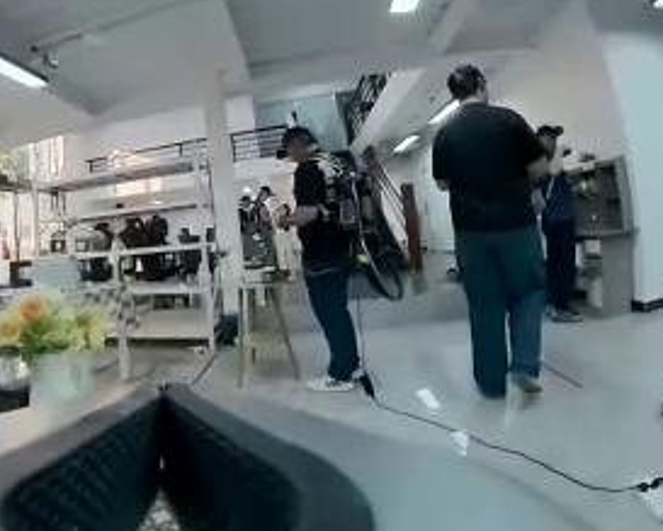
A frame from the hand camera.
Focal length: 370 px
The point at (47, 95) lies at roughly 2.79 meters from the camera.
The point at (455, 347) lies at roughly 3.23 meters from the camera.
The point at (74, 56) lies at roughly 2.33 meters from the camera.
The point at (161, 287) lies at roughly 3.26 meters from the camera.
